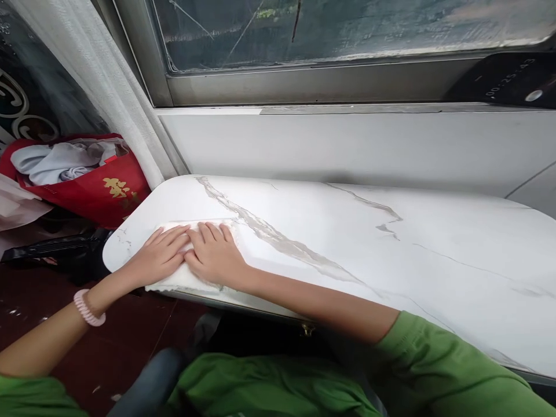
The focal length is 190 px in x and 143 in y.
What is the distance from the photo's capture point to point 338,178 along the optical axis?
54.7 cm

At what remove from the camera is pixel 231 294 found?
0.267 metres

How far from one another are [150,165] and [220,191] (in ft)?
0.673

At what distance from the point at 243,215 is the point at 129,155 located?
0.316m

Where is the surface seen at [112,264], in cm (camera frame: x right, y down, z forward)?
(-28.9, 13.6, 25.6)

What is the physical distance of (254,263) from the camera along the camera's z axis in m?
0.316

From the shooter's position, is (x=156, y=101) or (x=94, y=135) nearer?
(x=94, y=135)

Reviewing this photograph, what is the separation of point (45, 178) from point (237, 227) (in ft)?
1.362

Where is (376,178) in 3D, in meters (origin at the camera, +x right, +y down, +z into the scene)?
(0.219, -0.094, 0.551)

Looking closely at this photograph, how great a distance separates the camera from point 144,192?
16.56 inches

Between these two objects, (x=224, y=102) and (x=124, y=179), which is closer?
(x=124, y=179)

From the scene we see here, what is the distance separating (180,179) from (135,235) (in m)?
0.254

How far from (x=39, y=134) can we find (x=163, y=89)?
0.342m

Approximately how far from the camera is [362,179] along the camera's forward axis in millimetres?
549

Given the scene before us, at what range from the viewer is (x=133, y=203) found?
1.331ft

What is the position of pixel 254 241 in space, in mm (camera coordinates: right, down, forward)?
(-43, 84, 355)

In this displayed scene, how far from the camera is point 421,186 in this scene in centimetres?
58.1

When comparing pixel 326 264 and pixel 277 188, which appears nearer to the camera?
pixel 326 264

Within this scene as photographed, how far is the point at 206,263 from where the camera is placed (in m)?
0.257

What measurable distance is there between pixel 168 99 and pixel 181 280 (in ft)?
1.966

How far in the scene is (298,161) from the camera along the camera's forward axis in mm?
507
